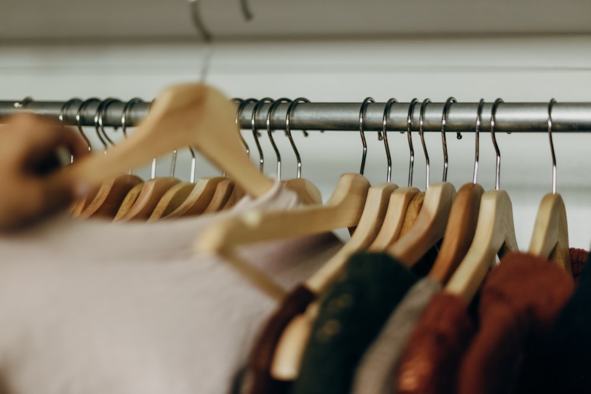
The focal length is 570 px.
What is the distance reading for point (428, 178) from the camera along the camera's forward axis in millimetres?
614

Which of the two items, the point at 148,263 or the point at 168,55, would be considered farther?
the point at 168,55

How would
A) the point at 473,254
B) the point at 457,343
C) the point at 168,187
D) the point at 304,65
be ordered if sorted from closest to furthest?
the point at 457,343
the point at 473,254
the point at 168,187
the point at 304,65

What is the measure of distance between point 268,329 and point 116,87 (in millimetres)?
826

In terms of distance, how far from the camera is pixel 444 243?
48 centimetres

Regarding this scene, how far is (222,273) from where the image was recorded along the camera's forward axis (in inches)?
16.2

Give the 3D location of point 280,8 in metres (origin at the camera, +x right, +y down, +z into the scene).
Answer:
(-0.02, -0.26, 0.78)

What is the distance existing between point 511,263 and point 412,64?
1.80 ft

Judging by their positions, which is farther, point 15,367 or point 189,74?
point 189,74

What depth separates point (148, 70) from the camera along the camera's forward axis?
105cm

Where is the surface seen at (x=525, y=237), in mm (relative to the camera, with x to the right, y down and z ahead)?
(344, 61, 853)

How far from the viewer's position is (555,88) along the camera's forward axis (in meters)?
0.83

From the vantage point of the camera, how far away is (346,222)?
20.2 inches

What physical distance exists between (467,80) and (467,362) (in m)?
0.63

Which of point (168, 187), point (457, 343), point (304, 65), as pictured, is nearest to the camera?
point (457, 343)

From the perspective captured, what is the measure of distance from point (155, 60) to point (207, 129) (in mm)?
698

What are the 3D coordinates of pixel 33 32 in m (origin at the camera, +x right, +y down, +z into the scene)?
(-0.47, -0.30, 1.03)

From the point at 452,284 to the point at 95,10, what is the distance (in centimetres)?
68

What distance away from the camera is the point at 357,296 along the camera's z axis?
13.5 inches

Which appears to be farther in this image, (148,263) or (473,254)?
(473,254)

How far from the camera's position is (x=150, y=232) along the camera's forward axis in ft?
1.22

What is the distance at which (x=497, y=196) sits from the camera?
0.50 metres

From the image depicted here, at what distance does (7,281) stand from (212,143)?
0.16 metres
